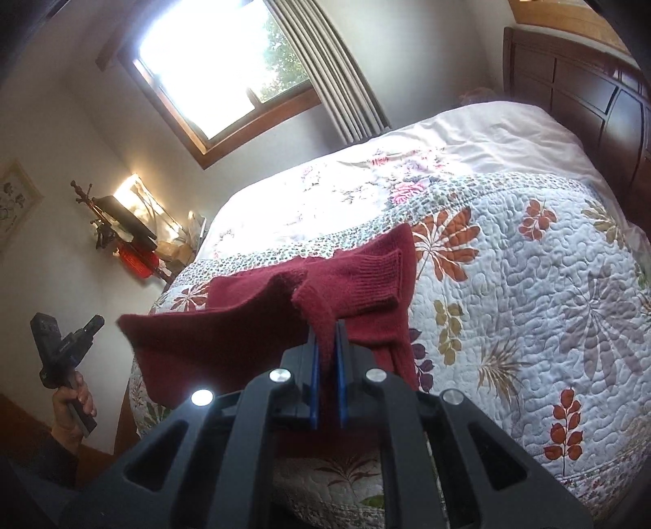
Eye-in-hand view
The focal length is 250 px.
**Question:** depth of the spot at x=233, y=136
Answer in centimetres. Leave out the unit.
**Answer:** 200.2

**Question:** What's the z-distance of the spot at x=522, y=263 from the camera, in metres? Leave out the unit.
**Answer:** 0.315

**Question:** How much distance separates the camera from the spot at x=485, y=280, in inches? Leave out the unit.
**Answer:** 13.7

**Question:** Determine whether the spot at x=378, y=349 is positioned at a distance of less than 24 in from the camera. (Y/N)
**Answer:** Y.

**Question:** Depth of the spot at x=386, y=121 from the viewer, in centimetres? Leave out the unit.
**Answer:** 162.5

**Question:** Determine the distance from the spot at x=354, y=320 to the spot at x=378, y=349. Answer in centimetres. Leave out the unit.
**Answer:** 5.4

